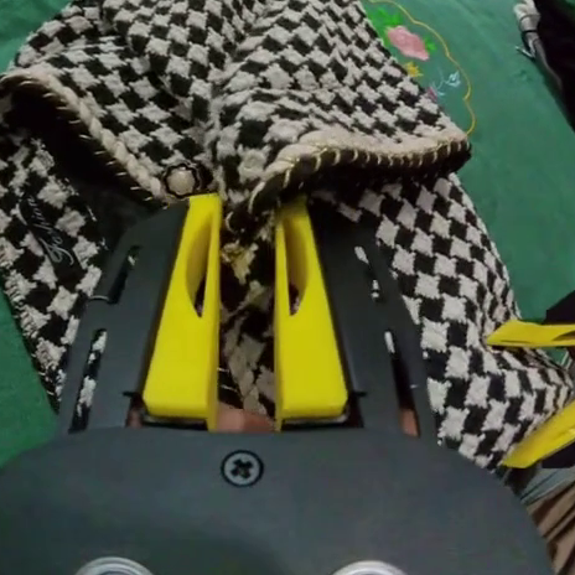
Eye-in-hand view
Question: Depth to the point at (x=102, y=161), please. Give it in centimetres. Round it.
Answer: Looks like 21 centimetres.

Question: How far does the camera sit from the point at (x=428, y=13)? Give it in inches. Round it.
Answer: About 17 inches from the camera.

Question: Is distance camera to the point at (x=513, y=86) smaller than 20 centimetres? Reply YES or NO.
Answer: NO

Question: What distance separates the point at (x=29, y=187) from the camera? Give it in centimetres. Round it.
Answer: Around 18 centimetres.

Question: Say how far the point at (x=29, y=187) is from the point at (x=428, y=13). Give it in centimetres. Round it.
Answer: Around 63 centimetres.

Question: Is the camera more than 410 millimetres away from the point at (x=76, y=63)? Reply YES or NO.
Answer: NO

